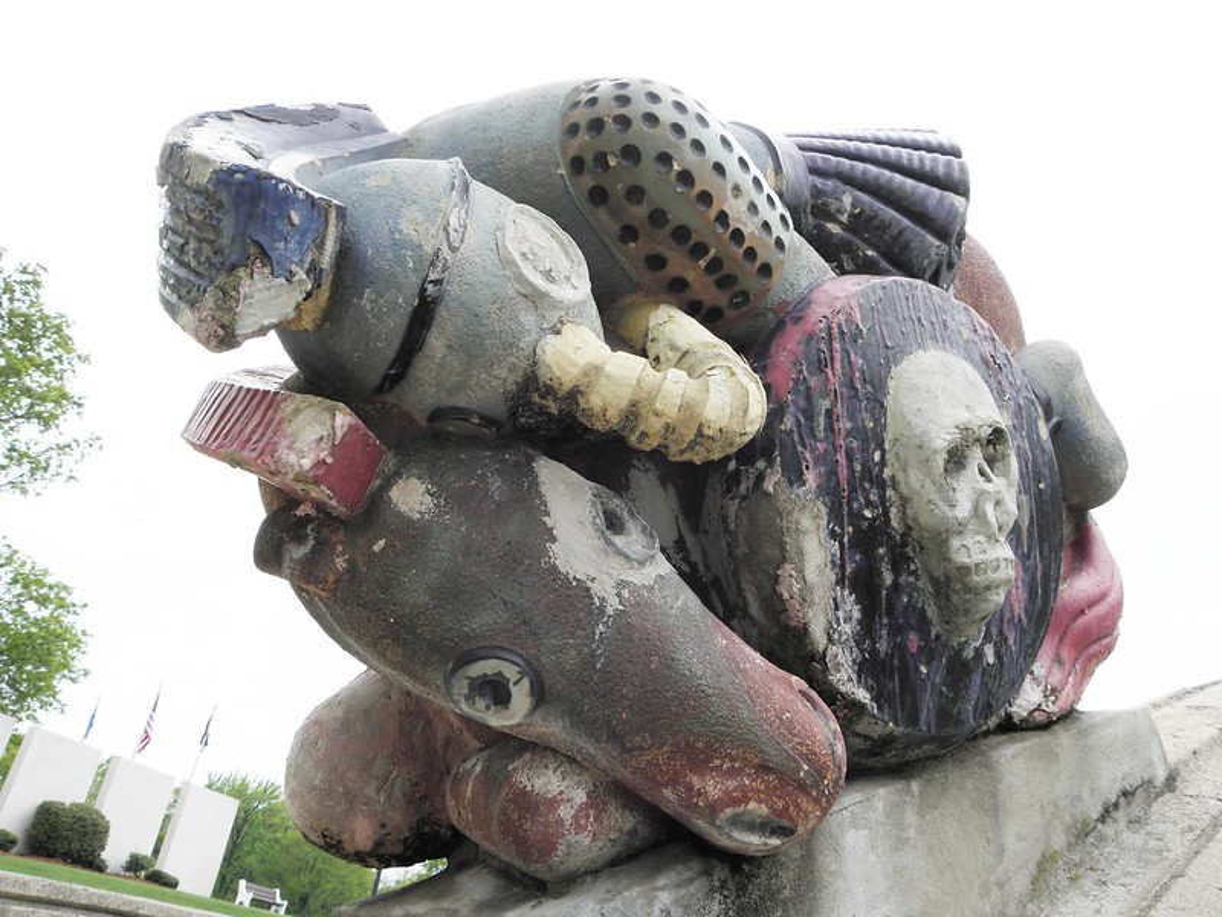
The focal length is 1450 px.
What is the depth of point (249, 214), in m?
2.50
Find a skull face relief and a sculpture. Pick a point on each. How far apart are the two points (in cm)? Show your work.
Skull face relief: at (953, 488), depth ≈ 325.3 cm
Sculpture: at (633, 462), depth ≈ 323.2 cm
Difference across the image ≈ 72.2 cm
Depth difference = 325.3 - 323.2 = 2.1 cm
Straight-line distance = √(difference across the image² + depth difference²) = √(72.2² + 2.1²) = 72.2 cm
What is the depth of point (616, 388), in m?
2.70
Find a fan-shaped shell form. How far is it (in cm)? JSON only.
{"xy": [886, 202], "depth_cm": 377.1}
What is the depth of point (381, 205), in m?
2.68
